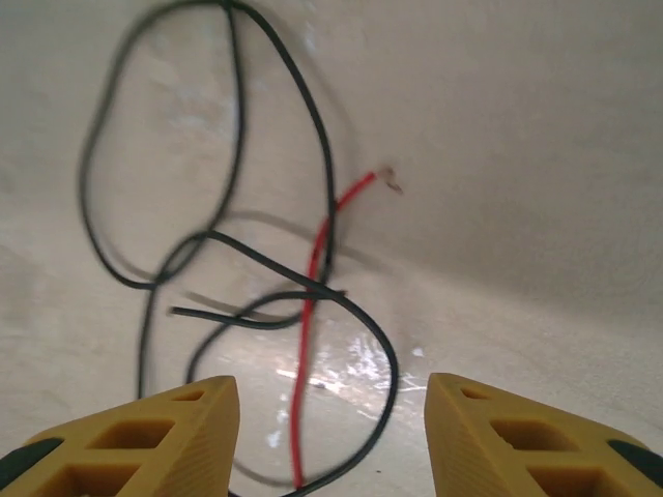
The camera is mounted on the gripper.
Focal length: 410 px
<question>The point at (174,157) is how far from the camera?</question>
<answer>17.5 cm</answer>
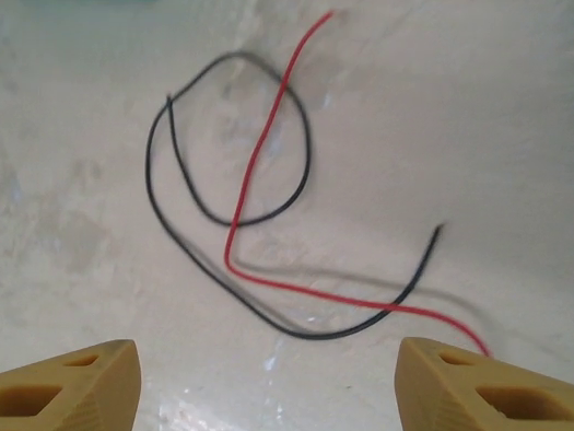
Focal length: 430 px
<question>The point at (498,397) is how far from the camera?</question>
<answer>7.5 cm</answer>
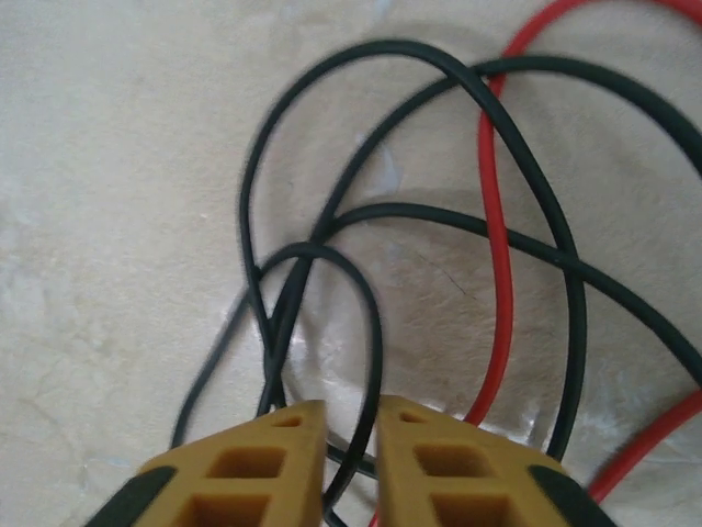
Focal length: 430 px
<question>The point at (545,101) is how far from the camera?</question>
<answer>8.5 cm</answer>
